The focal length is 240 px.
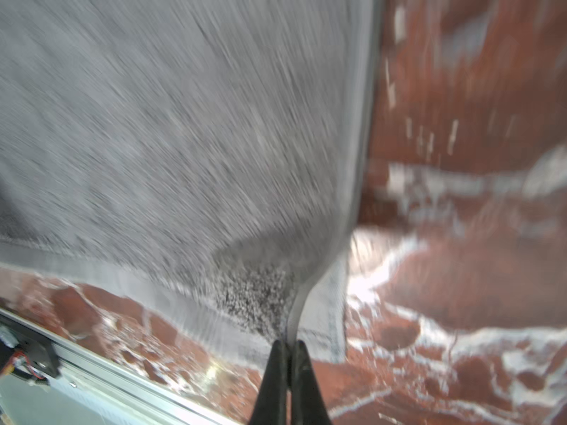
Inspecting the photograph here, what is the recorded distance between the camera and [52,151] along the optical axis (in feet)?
0.552

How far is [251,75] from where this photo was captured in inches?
4.37

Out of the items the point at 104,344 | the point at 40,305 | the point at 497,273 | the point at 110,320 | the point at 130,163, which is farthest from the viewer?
the point at 40,305

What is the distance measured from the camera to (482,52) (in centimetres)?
9.2

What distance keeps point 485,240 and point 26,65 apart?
0.275 meters

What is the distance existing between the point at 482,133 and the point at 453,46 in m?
0.035

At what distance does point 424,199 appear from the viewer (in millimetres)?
116

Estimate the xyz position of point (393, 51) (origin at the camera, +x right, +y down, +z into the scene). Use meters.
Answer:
(0.047, -0.064, 0.102)

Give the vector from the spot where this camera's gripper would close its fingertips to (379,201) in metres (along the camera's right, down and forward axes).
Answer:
(0.049, -0.056, 0.030)

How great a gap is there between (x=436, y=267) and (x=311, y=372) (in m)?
0.089

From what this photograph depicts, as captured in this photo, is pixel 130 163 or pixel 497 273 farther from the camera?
pixel 130 163

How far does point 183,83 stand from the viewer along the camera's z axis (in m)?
0.119

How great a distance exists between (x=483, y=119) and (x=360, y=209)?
2.43 inches

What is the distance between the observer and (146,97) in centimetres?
12.8

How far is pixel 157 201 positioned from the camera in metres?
0.149

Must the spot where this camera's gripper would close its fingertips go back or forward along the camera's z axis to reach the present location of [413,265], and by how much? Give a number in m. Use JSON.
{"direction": "forward", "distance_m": 0.034}

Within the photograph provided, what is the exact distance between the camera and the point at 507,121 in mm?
96

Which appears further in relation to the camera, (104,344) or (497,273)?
(104,344)

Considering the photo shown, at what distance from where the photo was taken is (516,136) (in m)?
0.097

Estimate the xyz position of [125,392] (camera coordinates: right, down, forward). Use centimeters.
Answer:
(-20.8, 22.2, 31.6)

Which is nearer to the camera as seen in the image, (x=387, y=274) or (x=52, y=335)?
(x=387, y=274)

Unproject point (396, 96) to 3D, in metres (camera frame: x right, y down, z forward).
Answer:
(0.050, -0.048, 0.106)

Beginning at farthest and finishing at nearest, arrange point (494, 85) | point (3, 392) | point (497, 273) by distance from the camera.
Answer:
point (3, 392) → point (497, 273) → point (494, 85)

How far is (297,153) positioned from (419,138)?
56mm

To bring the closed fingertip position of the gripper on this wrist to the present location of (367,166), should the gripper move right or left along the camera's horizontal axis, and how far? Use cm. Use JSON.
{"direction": "right", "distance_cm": 4.2}

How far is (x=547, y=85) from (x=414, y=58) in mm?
48

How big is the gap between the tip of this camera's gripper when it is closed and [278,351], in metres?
0.011
